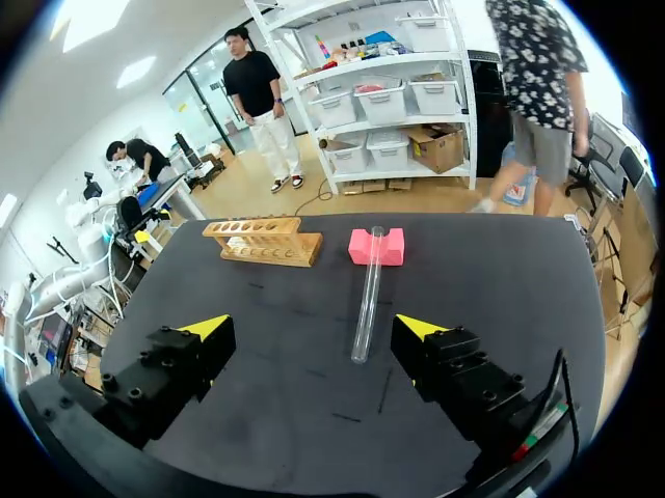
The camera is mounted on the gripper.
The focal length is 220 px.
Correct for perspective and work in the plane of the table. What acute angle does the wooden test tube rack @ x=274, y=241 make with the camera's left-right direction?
approx. 12°

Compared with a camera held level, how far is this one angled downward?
approx. 46°

